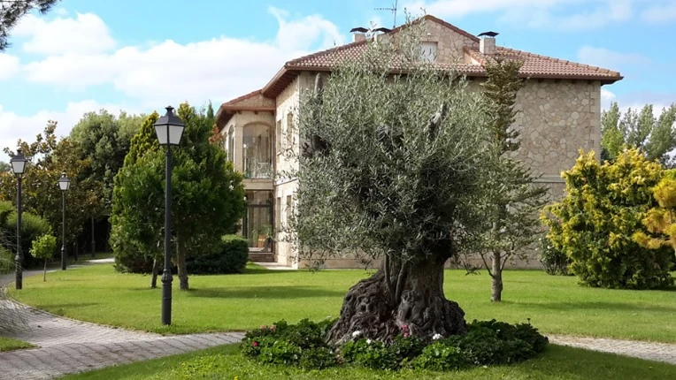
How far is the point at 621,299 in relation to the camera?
16.9 meters

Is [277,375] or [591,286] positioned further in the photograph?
[591,286]

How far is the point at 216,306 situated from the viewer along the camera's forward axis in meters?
15.1

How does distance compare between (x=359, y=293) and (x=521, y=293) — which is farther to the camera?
(x=521, y=293)

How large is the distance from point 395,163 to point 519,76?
19130 mm

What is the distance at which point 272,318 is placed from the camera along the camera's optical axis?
1309 cm

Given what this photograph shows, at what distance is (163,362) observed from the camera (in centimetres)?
913

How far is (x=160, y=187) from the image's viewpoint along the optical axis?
17.7 m

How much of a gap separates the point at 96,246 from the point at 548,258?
30.6m

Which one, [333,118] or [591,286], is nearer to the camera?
[333,118]

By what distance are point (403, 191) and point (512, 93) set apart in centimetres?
989

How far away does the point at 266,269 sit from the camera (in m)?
27.0

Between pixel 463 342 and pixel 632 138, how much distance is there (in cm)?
5761

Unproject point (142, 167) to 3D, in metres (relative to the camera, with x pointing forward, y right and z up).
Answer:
(18.20, -4.55, 0.52)

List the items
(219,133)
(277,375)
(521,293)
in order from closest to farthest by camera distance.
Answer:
1. (277,375)
2. (521,293)
3. (219,133)

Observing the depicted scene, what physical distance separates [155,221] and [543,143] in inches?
600

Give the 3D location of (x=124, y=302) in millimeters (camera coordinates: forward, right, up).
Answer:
(16016, -4366, -2305)

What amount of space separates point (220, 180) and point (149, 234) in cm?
212

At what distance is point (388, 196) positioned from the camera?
845 cm

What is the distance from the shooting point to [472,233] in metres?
9.22

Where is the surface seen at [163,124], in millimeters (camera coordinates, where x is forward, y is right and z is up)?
(12852, -2865, 1081)

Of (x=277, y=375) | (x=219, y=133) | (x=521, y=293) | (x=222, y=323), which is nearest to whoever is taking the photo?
(x=277, y=375)

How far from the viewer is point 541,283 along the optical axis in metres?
20.8
